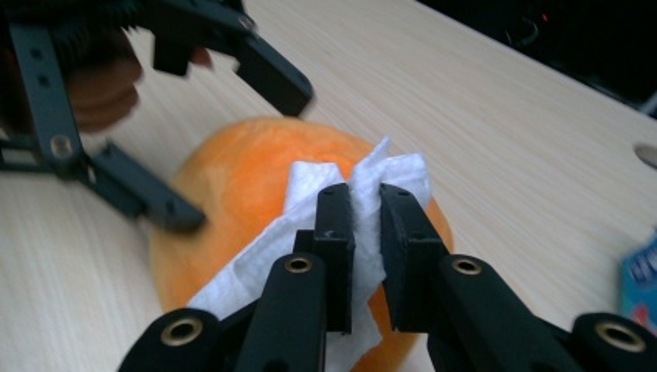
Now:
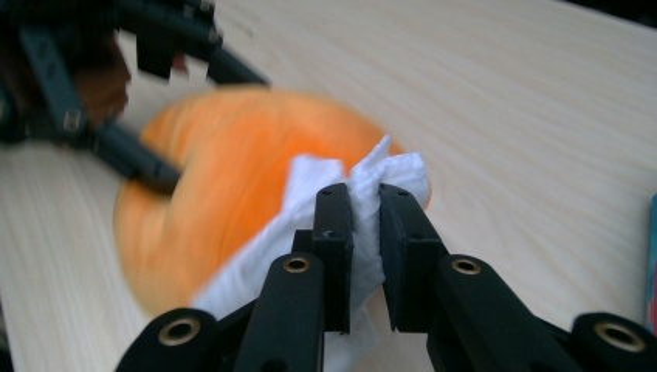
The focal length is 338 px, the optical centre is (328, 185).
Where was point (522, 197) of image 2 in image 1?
[512, 248]
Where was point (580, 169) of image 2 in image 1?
[559, 225]
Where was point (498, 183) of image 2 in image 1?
[490, 233]
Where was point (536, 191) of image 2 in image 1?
[523, 243]
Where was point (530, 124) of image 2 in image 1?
[516, 178]
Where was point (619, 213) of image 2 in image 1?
[593, 269]
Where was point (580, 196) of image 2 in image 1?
[560, 250]
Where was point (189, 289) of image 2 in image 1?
hidden
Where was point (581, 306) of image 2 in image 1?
hidden
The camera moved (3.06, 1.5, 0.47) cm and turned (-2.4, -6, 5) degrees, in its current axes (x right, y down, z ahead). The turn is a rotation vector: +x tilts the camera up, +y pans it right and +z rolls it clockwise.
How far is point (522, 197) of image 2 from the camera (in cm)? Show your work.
Match in image 1: (512, 248)
Lens distortion: small
Corrected for the turn = (512, 248) rotated by (2.4, 6, -5) degrees = (564, 218)
Disparity in x = 564 - 522 = 42 px
Pixels from centre = 564 - 328 = 236 px
Depth = (focal length · move right - pixels from centre · move ahead) / disparity = (338 · 3.06 - 236 · 0.47) / 42 = (1034.28 - 110.92) / 42 = 923.36 / 42 = 22.0 cm
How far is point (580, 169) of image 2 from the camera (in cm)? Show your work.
Match in image 1: (559, 225)
Lens distortion: small
Corrected for the turn = (559, 225) rotated by (2.4, 6, -5) degrees = (617, 190)
Disparity in x = 617 - 580 = 37 px
Pixels from centre = 617 - 328 = 289 px
Depth = (focal length · move right - pixels from centre · move ahead) / disparity = (338 · 3.06 - 289 · 0.47) / 37 = (1034.28 - 135.83) / 37 = 898.45 / 37 = 24.3 cm
